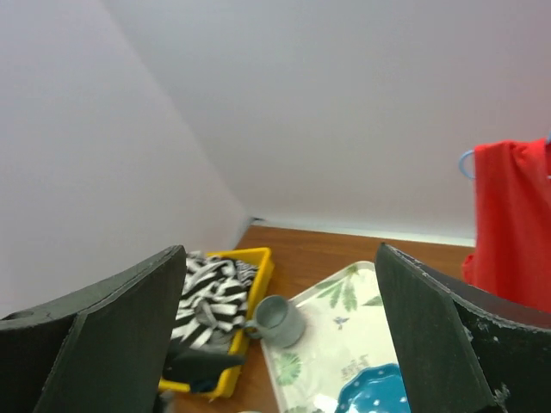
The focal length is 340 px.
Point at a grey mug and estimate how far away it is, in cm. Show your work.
Pixel: (278, 323)
Endpoints: (255, 309), (299, 338)
Size in the image = sqrt((299 - 255)^2 + (338 - 309)^2) = 53 px
True size: about 11.2 cm
Distance from the camera = focal length * true size / size in the image = 340 * 11.2 / 53 = 71.8 cm
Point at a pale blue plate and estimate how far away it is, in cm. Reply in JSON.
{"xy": [375, 391], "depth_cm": 57.5}
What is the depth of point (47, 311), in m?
0.077
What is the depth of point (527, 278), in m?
0.407
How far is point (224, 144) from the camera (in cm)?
92.4
